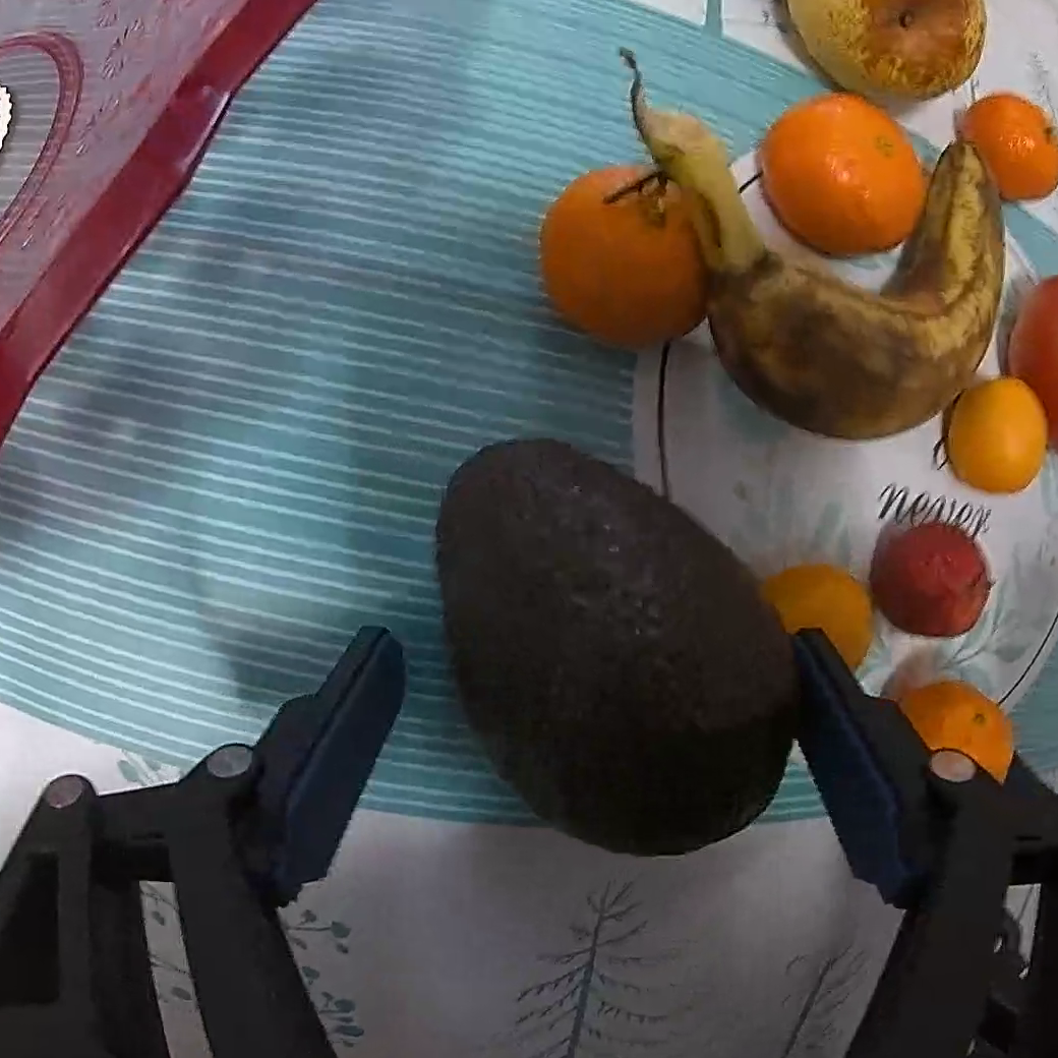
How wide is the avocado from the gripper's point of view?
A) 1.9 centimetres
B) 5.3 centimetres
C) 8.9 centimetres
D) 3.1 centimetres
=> B
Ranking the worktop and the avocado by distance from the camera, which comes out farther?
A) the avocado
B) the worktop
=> B
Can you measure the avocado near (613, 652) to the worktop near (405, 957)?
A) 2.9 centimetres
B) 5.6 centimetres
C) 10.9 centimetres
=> C
